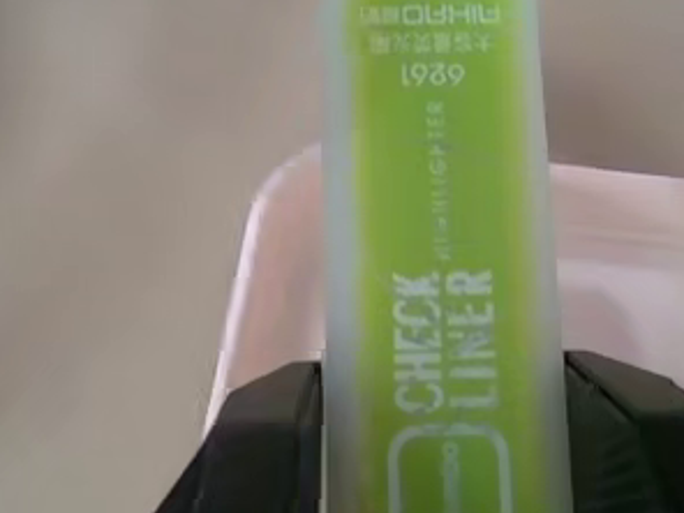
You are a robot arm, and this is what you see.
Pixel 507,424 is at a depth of 9 centimetres.
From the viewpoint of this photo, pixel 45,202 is 16 centimetres away.
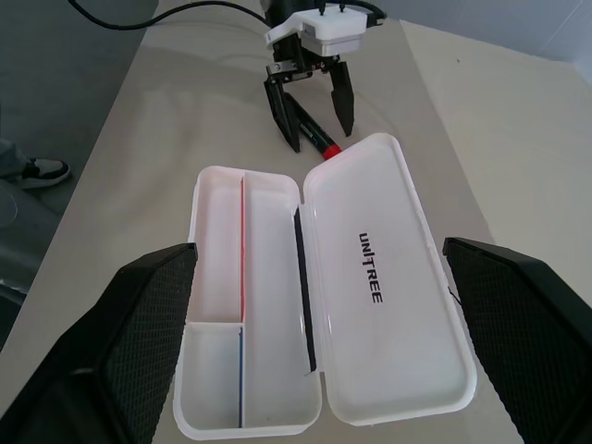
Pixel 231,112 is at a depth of 37 centimetres.
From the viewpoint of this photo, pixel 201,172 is 30 centimetres away.
